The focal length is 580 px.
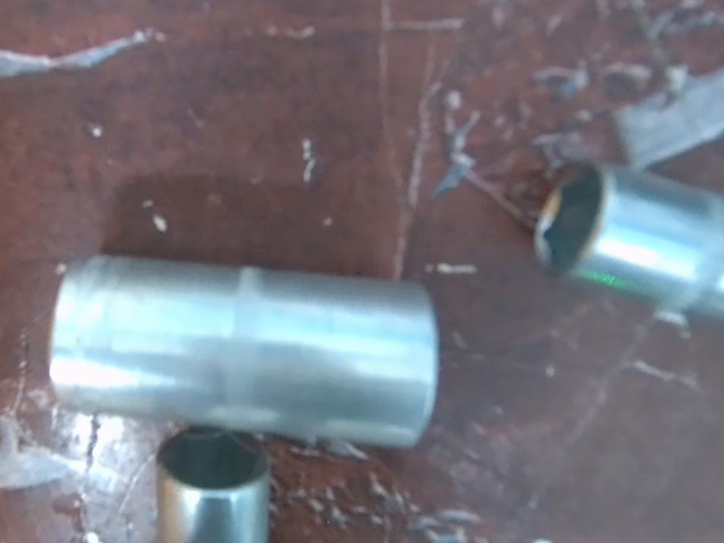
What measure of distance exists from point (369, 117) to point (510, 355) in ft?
0.126

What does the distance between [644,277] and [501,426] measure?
0.098ft

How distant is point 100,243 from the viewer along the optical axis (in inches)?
3.14

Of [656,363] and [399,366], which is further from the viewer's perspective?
[656,363]

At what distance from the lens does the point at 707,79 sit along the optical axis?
0.086m

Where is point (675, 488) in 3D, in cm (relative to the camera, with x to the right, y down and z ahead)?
(4.5, 3.1, 10.3)

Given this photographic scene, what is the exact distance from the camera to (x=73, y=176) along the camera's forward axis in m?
0.077

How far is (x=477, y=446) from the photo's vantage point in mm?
97

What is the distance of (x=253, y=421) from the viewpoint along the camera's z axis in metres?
0.074

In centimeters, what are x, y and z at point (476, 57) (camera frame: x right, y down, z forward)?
(1.3, -2.5, 8.1)

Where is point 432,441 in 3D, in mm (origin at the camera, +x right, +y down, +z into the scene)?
(10, 25, 96)

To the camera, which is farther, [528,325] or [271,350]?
[528,325]

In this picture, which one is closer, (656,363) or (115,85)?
(115,85)

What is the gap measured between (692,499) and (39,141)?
0.109m

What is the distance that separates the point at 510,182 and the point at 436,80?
0.016 meters

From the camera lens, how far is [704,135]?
0.288ft

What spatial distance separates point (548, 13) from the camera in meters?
0.081

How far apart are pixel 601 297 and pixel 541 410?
18mm

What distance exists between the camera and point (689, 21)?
0.084m

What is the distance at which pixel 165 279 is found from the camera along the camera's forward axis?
0.072 metres

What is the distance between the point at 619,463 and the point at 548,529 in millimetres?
14
